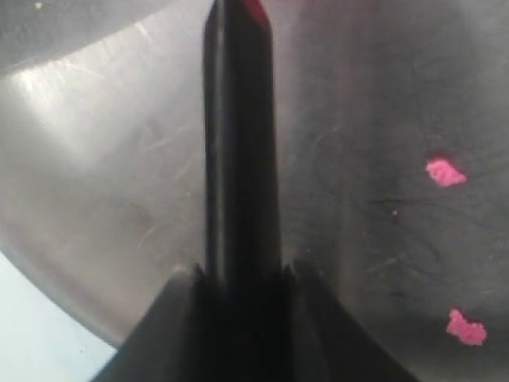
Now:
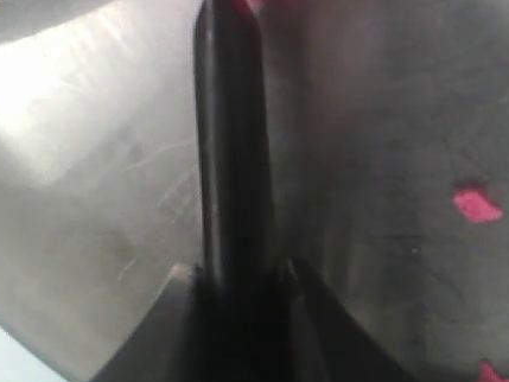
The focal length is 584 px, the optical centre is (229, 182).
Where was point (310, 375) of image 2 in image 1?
on the gripper
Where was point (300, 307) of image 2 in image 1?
on the gripper
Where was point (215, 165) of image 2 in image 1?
moved
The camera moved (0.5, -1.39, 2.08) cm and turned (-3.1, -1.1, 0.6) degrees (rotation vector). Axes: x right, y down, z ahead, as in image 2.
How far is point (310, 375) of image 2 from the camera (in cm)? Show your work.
Same point in image 1: it moves with the camera, so can't triangulate
Depth ~ 7.9 cm
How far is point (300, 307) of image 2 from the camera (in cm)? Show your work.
Same point in image 1: it moves with the camera, so can't triangulate
Depth ~ 8.9 cm
